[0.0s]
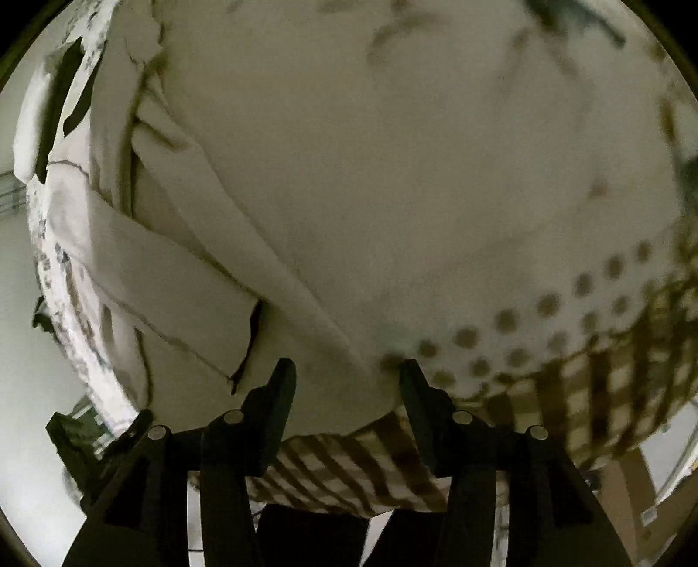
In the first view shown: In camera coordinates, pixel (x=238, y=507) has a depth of 0.04 m.
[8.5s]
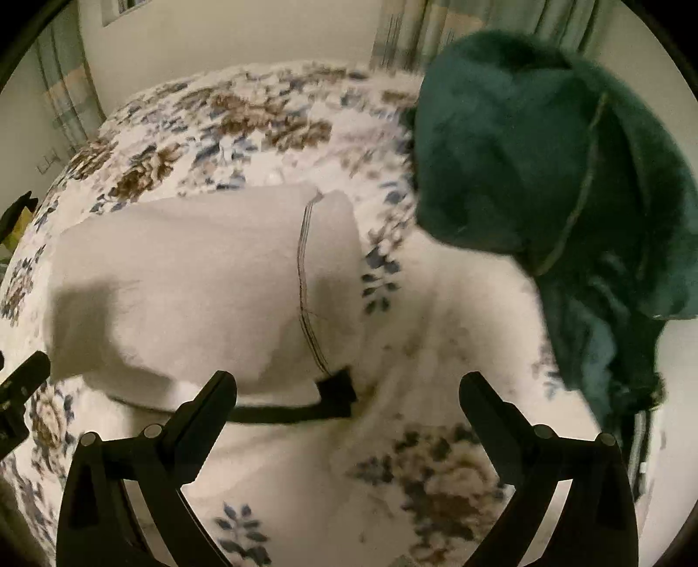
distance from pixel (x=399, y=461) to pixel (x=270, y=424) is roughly 0.16 m
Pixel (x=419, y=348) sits 0.32 m from the camera.
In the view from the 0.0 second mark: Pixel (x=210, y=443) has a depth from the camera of 0.06 m.
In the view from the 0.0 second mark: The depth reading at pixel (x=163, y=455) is 0.05 m.
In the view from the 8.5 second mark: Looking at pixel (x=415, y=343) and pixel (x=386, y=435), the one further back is pixel (x=415, y=343).
